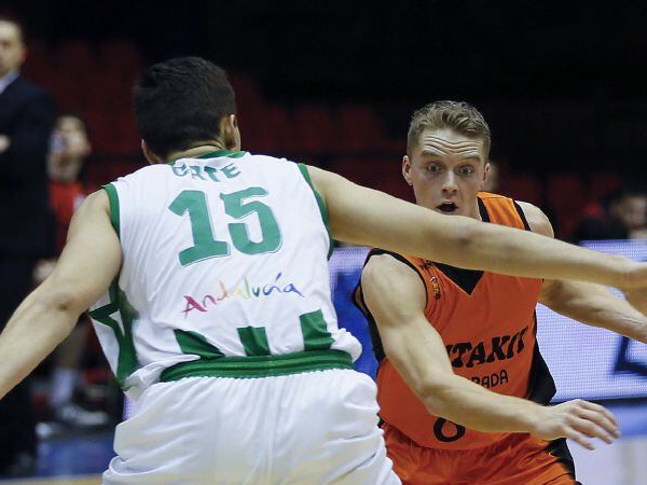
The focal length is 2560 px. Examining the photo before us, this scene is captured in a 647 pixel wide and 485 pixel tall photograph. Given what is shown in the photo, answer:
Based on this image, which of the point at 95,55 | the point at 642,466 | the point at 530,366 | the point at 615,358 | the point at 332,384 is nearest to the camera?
the point at 332,384

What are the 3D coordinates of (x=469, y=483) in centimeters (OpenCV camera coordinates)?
(44, 72, 765)

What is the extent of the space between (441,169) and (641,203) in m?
10.6

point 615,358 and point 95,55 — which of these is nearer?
point 615,358

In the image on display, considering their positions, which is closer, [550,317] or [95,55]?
[550,317]

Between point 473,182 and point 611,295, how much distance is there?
0.55 metres

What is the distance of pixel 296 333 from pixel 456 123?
221 cm

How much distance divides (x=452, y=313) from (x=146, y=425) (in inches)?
82.8

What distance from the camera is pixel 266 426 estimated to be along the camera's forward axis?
5.48m

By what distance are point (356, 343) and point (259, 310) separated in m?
0.37

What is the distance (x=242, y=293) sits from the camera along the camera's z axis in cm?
567

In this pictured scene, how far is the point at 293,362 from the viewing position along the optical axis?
5630mm

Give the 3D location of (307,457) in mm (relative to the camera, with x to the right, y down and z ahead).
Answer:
(-34, 465, 5528)

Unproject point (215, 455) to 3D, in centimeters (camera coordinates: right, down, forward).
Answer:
(-23, 46, 547)

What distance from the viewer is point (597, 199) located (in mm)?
23017

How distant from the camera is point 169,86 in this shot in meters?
6.03

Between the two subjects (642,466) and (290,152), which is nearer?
(642,466)

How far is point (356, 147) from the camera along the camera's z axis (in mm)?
24670

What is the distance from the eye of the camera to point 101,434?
1616 cm

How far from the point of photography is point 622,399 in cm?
1705

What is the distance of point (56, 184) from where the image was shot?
1704cm

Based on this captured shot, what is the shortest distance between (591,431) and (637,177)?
17.4m

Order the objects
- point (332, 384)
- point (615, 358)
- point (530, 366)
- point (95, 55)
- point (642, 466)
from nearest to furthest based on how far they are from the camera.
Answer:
point (332, 384), point (530, 366), point (642, 466), point (615, 358), point (95, 55)
